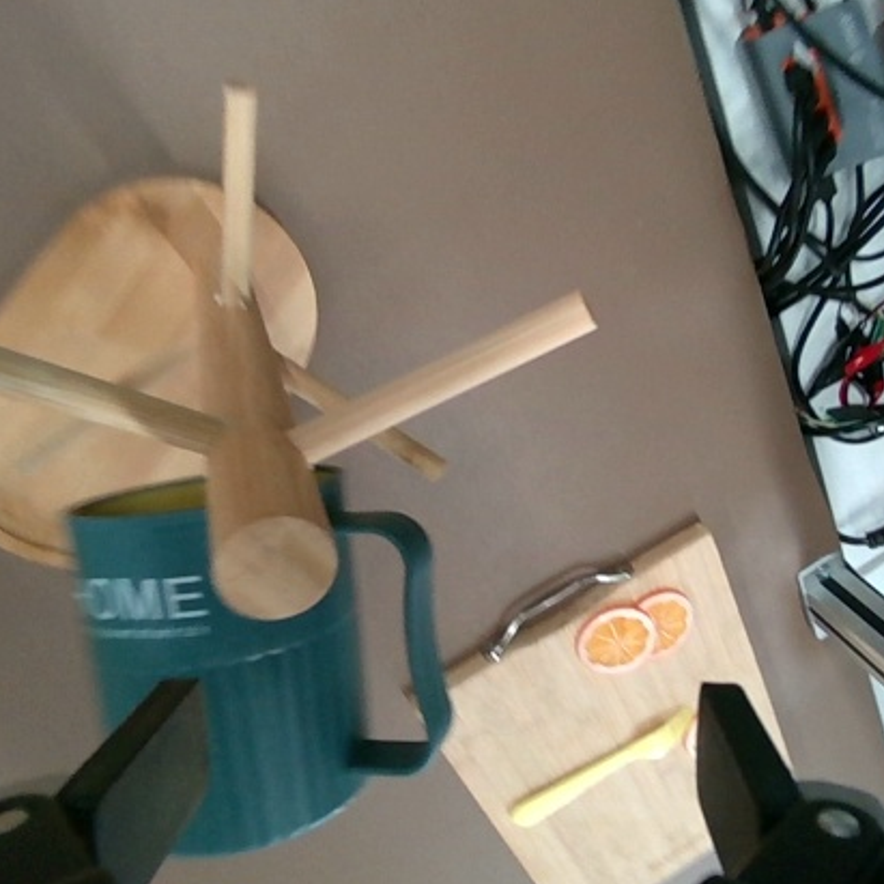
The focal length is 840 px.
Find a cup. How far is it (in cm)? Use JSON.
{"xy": [293, 756], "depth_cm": 21.8}
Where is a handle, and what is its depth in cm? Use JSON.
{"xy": [375, 756], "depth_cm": 24.2}
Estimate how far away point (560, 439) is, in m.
0.529
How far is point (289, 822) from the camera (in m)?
0.220
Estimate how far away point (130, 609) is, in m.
0.206
